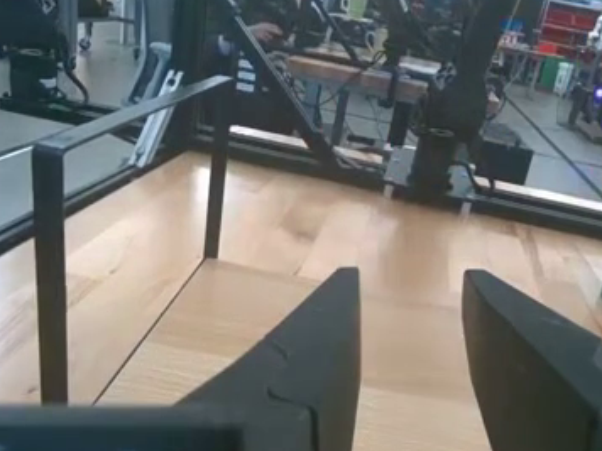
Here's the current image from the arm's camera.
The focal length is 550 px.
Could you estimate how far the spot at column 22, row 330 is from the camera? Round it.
The spot at column 22, row 330 appears at a camera distance of 37 cm.
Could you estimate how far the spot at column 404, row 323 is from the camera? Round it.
The spot at column 404, row 323 appears at a camera distance of 38 cm.
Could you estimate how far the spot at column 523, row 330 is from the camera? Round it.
The spot at column 523, row 330 appears at a camera distance of 7 cm.
